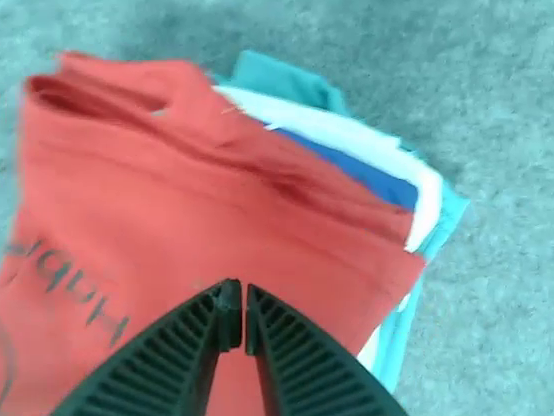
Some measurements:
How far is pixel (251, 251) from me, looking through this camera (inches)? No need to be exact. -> around 7 inches
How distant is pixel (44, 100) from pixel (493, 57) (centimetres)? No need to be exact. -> around 22 centimetres
